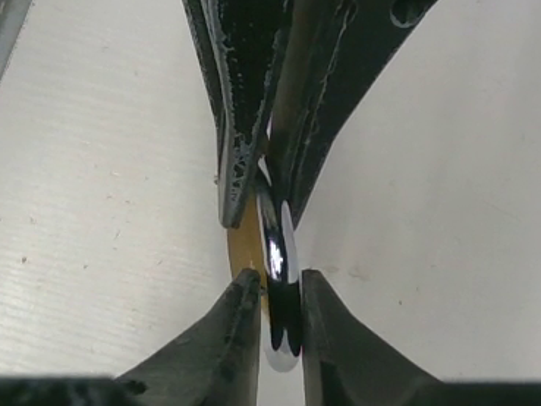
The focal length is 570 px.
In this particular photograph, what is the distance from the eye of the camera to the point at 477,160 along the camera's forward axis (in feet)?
1.035

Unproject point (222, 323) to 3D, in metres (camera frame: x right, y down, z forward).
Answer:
(-0.009, 0.022, 0.104)

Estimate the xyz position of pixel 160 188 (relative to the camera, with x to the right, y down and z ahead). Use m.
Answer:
(-0.056, -0.007, 0.293)

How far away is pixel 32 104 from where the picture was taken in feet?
0.965

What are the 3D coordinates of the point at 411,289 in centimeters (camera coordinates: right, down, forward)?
(7.4, 4.6, 29.7)

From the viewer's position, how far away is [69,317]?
0.906ft

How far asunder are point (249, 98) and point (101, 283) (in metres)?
0.183

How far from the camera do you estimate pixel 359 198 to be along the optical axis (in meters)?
0.304

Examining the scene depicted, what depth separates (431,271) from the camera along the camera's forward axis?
0.985 ft

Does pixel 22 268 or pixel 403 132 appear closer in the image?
pixel 22 268

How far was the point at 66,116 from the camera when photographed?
0.967 feet

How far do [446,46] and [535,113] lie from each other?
65 millimetres

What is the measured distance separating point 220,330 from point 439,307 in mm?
222

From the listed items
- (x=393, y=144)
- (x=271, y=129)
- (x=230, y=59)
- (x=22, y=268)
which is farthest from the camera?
(x=393, y=144)

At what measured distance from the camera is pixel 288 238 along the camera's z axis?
141 millimetres

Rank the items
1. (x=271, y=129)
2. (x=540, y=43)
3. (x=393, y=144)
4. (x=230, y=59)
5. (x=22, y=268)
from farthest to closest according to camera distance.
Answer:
(x=540, y=43)
(x=393, y=144)
(x=22, y=268)
(x=271, y=129)
(x=230, y=59)

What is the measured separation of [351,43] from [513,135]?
0.237m

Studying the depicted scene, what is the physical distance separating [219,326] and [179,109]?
0.215 meters

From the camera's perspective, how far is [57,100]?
0.296 meters

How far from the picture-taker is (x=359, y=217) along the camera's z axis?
302 millimetres

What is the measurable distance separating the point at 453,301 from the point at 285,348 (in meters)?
0.185

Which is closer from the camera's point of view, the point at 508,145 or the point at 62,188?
the point at 62,188

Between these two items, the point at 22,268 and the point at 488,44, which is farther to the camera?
the point at 488,44
